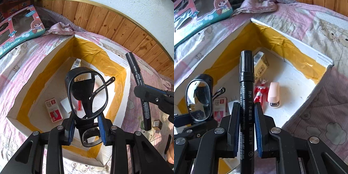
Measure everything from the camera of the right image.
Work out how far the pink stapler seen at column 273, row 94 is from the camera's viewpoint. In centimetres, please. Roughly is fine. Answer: 28 centimetres
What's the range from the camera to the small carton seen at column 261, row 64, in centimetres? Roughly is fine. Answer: 32 centimetres
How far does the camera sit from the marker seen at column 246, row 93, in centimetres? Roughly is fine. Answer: 12 centimetres
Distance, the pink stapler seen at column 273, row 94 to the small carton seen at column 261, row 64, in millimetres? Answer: 88 millimetres
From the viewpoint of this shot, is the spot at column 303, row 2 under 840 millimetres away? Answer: yes
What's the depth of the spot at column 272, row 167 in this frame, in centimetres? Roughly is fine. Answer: 25 centimetres
